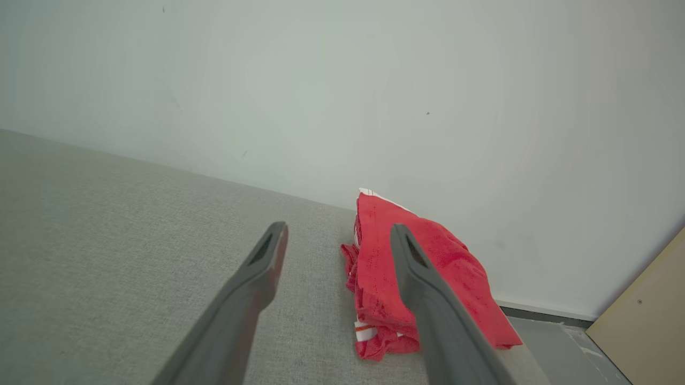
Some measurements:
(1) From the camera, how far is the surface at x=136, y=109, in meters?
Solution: 0.565 m from the camera.
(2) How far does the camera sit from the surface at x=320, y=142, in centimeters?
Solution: Around 62.1 cm.
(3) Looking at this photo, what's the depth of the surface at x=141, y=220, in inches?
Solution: Around 12.6 in.
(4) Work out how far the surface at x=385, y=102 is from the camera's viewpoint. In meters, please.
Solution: Maybe 0.592 m.
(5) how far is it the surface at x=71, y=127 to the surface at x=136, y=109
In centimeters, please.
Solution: roughly 16.4 cm
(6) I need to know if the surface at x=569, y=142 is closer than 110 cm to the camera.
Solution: yes
